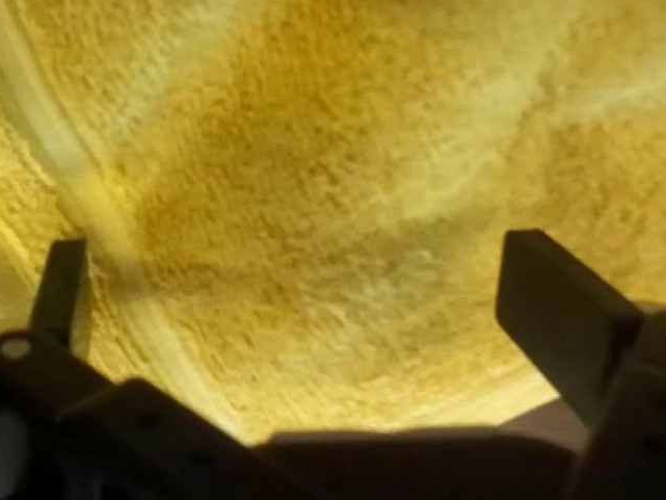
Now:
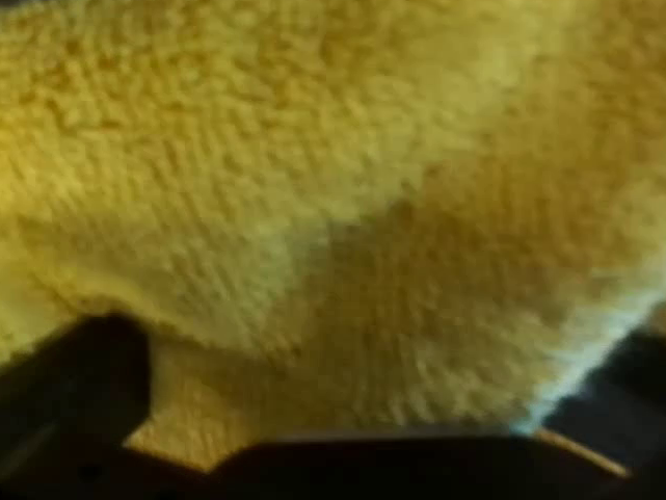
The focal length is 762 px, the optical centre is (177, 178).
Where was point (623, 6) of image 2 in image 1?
out of view
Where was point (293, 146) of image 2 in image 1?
out of view
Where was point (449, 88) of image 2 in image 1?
out of view
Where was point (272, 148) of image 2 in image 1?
out of view
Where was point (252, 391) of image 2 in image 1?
out of view
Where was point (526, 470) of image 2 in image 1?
on the gripper
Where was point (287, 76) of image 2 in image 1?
out of view
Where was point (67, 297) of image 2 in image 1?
out of view
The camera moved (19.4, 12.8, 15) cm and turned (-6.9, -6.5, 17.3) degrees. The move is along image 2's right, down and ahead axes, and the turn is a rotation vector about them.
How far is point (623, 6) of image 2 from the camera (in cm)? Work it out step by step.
In image 1: out of view, so can't triangulate
Estimated depth ≈ 10.1 cm
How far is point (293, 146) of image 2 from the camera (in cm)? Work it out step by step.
In image 1: out of view, so can't triangulate
Estimated depth ≈ 10.4 cm
